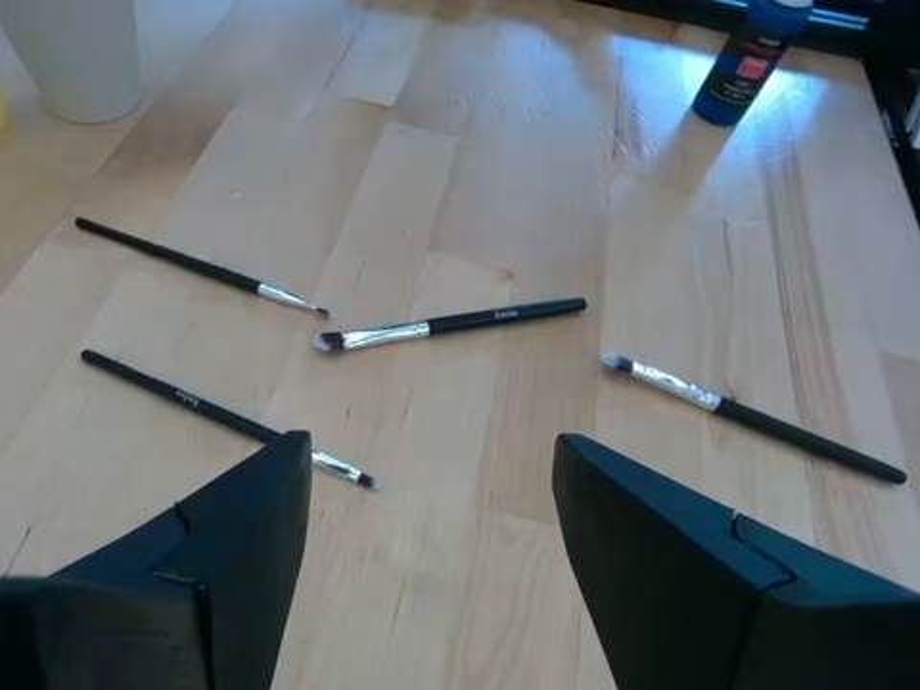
If the thin dark-handled paintbrush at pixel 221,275 stays put and the bottle at pixel 758,45 is nudged sideways toward it, is the bottle at pixel 758,45 nudged right or left?
Answer: left
If the box drawn around the bottle at pixel 758,45 is expanded until it covers the thin dark-handled paintbrush too, which vertical edge of the box stays where it was, the right or left one?
Answer: right
